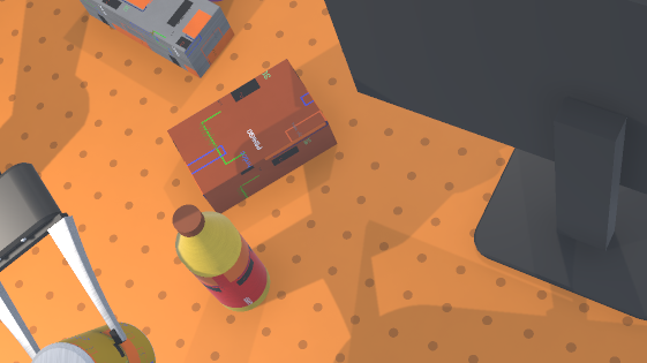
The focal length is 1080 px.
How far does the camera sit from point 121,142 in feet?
4.471

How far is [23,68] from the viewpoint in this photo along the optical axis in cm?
144.2

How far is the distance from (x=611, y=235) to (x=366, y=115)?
32.2 cm

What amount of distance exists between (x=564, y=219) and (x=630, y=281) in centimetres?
9.7

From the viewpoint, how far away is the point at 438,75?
1039 mm

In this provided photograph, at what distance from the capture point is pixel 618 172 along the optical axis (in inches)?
40.35

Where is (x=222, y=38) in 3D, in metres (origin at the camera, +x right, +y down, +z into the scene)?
(-0.129, -0.181, 1.372)

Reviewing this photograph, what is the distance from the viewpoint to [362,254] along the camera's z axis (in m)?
1.236

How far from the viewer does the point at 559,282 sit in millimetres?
1166

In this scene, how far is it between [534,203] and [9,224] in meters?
0.569

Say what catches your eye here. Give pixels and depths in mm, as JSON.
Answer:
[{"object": "bottle", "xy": [220, 258], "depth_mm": 1103}, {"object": "box", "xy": [253, 136], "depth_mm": 1253}]

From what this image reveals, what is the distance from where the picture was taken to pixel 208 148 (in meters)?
1.259

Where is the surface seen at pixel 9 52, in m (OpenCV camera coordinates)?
(-0.426, -0.176, 1.458)

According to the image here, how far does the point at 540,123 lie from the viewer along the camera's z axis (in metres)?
1.030
